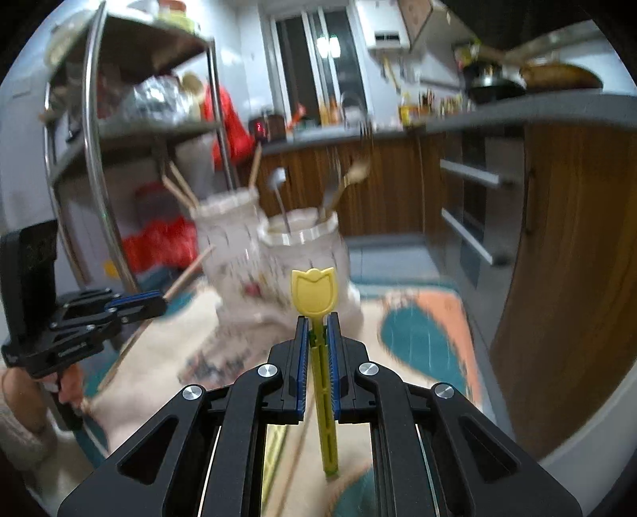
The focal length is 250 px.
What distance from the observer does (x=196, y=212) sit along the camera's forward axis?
0.226 m

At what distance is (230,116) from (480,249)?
140.7 centimetres

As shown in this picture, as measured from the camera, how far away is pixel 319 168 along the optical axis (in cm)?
145.7

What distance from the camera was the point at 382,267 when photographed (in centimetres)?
142.7

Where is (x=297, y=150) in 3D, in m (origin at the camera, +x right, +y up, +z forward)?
(-0.134, 0.703, 1.422)

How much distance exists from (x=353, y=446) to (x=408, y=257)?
144.4cm

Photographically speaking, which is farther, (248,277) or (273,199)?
(273,199)

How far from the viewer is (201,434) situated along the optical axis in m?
0.056

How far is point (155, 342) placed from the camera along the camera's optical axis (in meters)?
0.273

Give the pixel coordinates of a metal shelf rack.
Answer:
[96,167]

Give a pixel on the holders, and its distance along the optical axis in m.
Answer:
(302, 254), 0.214 m

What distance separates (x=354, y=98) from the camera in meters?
1.739

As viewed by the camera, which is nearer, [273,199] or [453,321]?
[453,321]

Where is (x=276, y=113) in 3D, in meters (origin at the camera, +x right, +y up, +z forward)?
(-0.298, 1.060, 1.489)

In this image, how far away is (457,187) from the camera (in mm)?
812

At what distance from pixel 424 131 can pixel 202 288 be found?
1.204 metres

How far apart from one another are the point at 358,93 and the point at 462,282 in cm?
180.1

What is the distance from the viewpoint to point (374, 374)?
0.259 ft

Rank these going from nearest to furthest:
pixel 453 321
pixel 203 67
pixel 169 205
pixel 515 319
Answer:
pixel 453 321
pixel 515 319
pixel 169 205
pixel 203 67
